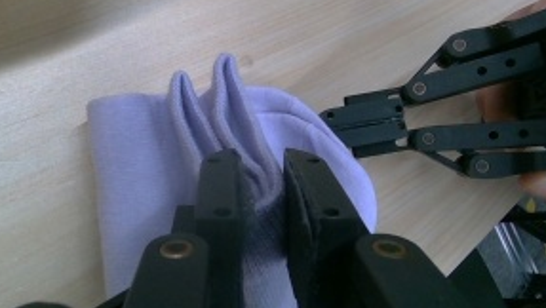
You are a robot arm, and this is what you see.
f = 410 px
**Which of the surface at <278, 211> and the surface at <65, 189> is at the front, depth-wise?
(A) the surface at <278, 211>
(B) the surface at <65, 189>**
A

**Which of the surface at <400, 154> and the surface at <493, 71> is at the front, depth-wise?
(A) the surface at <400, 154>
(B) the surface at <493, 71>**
B

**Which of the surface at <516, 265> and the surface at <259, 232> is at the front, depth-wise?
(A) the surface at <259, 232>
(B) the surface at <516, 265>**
A

